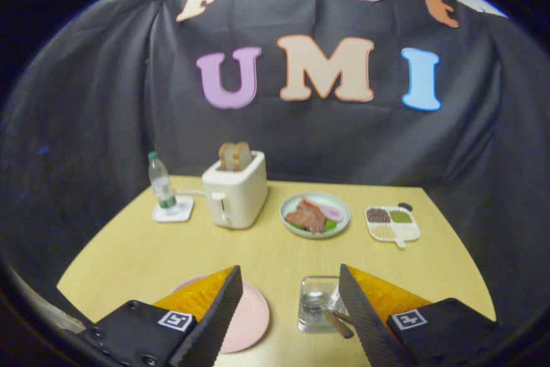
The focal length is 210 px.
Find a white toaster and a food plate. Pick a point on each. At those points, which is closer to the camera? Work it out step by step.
White toaster: pixel (237, 191), depth ≈ 48.4 cm
Food plate: pixel (324, 198), depth ≈ 66.7 cm
Depths: 48.4 < 66.7
Closer to the camera: white toaster
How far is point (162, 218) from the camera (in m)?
0.560
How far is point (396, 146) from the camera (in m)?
0.732
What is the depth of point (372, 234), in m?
0.519
